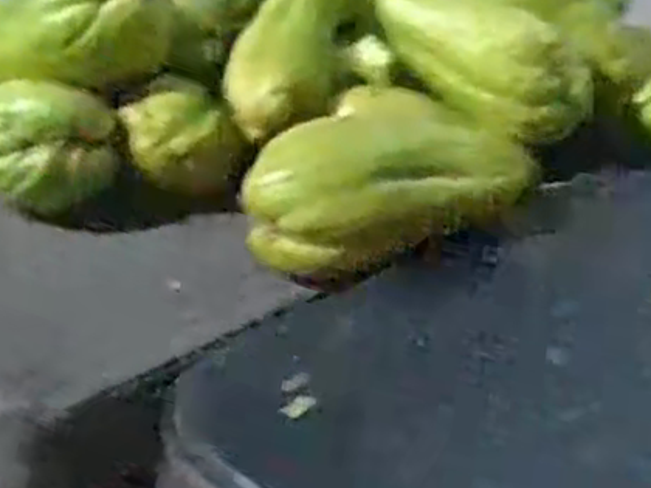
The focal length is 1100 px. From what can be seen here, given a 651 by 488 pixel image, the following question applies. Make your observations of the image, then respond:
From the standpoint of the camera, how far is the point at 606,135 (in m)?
0.761

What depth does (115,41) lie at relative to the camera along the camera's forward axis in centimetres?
66.5

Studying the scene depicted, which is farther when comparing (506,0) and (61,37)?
(506,0)

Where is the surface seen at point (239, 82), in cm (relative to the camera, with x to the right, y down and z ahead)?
(-5.3, -10.0, 68.9)

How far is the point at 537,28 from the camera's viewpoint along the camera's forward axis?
70.6cm

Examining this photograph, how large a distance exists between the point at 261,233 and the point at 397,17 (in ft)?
0.672

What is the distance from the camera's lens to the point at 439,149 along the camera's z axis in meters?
0.631

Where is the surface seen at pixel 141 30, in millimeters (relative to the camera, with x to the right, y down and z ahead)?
(-110, -128, 668)

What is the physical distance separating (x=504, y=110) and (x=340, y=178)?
0.157m

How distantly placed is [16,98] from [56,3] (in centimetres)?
6.1

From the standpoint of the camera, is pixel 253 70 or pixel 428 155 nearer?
pixel 428 155

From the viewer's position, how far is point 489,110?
0.716 meters

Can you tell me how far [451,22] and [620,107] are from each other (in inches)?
5.41

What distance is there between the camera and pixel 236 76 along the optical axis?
0.690 meters

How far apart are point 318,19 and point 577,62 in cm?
17.1

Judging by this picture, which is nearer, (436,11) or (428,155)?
(428,155)

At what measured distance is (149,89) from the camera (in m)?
0.696

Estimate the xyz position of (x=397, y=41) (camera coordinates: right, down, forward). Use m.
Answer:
(0.049, -0.137, 0.750)

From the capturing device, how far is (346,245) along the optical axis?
24.62 inches

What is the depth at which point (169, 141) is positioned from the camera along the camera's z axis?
0.694 meters

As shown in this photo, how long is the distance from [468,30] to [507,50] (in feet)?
0.096
